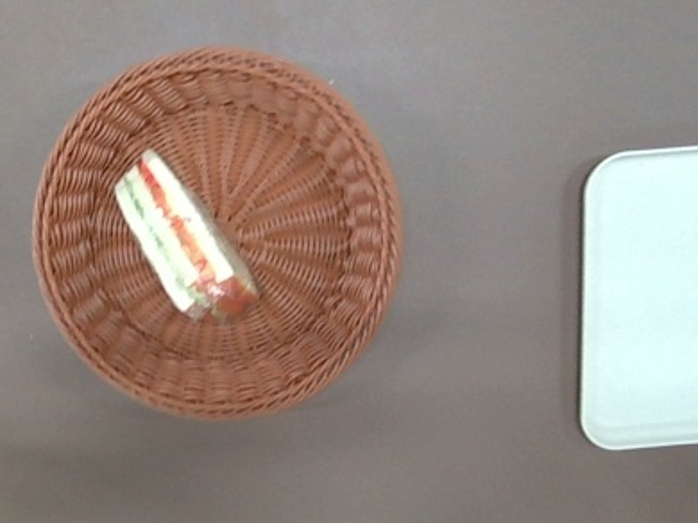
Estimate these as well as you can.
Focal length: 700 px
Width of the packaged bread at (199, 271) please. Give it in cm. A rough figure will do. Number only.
5
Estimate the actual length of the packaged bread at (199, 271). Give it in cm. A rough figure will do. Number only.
14
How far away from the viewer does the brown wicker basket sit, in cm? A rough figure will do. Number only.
58
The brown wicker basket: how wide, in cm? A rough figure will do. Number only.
29
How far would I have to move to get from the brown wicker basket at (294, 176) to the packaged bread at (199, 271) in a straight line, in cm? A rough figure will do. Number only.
14
